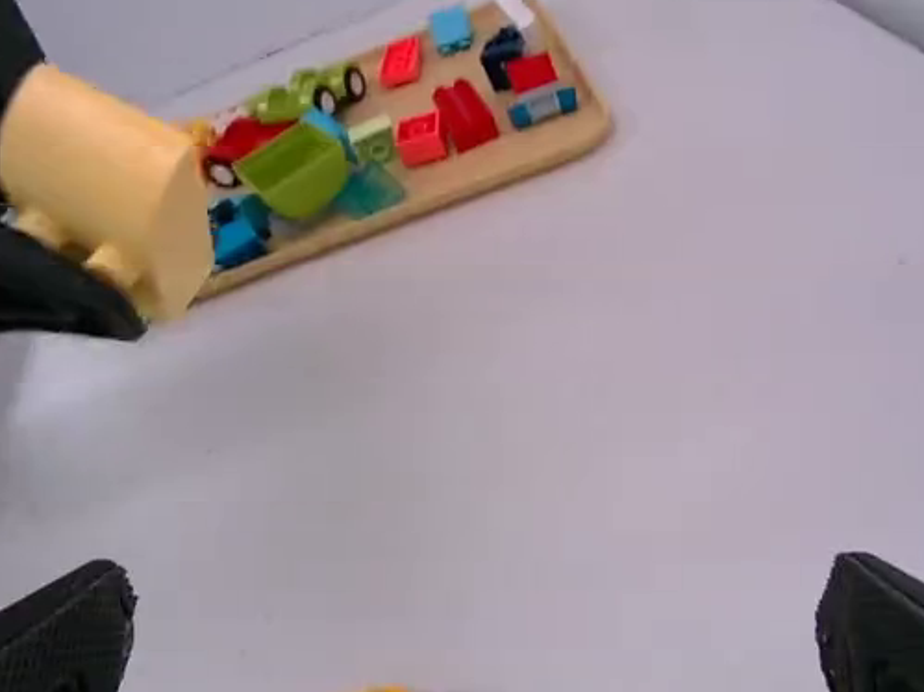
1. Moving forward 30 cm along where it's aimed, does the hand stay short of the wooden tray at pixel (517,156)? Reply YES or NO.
YES
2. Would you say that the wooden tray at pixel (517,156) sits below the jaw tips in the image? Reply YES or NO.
NO
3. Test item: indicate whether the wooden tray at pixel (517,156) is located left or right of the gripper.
right
